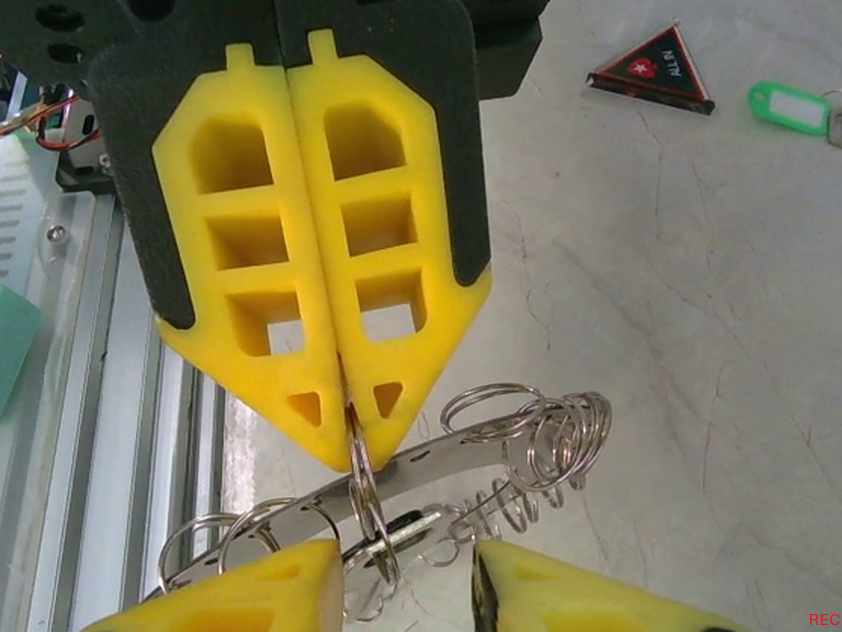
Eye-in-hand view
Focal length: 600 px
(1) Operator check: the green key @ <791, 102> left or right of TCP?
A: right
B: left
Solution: A
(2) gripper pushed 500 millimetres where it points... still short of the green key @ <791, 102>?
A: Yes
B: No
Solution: B
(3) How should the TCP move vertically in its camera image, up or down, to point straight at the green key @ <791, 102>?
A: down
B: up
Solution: B
